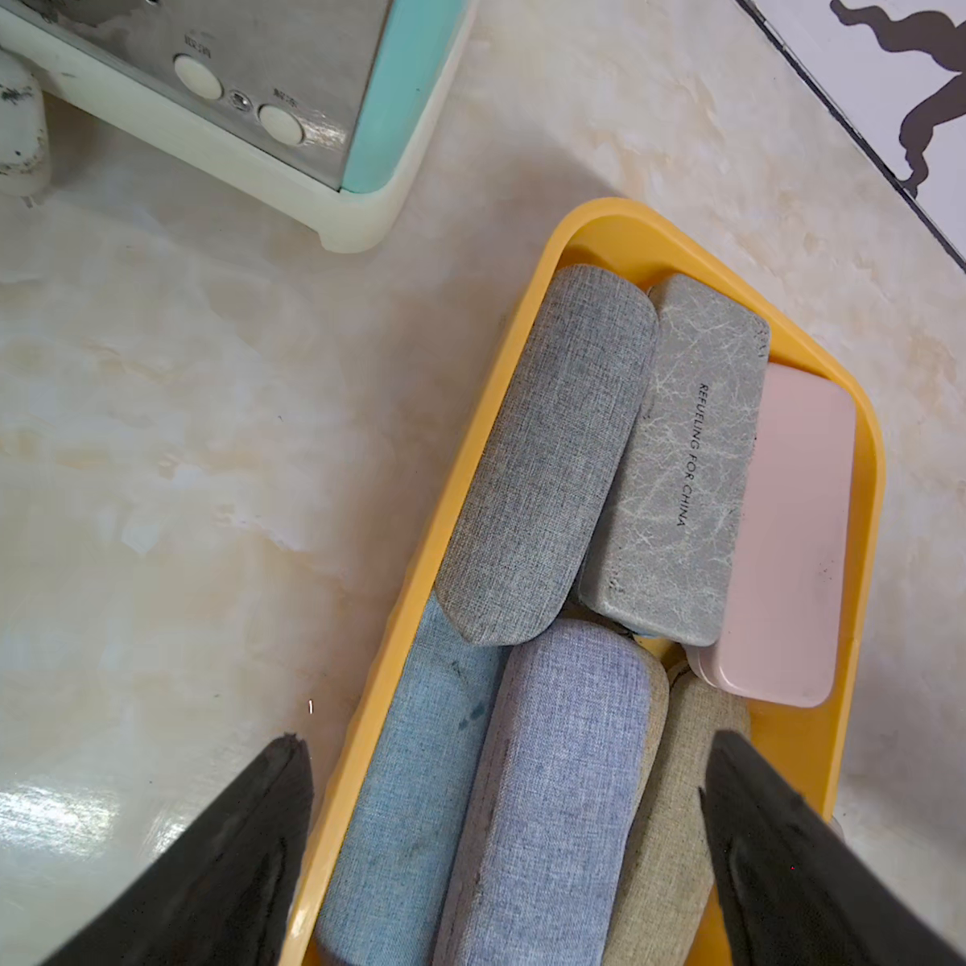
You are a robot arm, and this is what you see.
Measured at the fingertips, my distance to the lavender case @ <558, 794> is 12.1 centimeters.
